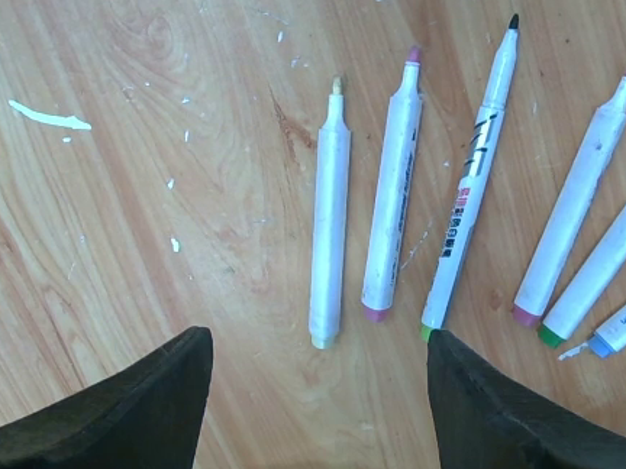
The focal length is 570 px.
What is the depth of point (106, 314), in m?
0.25
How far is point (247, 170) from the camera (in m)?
0.23
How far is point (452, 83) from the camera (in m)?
0.22
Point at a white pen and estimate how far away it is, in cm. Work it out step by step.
Position in the image: (335, 135)
Edges: (323, 348), (337, 77)
Size in the image = √((337 - 323)² + (348 - 77)²) = 271 px
Real size ≈ 11.1 cm
Depth = focal length × real size / size in the image = 570 × 11.1 / 271 = 23.3 cm
